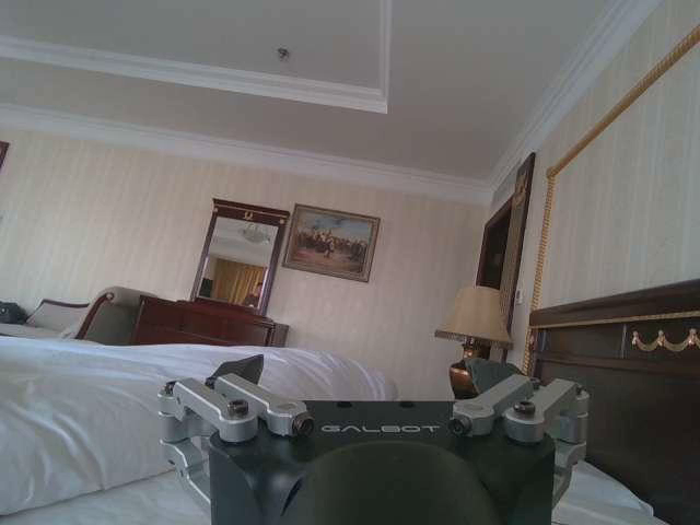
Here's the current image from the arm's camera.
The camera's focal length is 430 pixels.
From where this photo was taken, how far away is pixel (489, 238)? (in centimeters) 363.0 centimeters
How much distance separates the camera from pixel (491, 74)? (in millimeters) 2429 millimeters
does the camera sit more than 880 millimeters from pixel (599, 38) yes
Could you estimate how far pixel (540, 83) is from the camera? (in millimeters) 2421 millimeters
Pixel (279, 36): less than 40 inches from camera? no
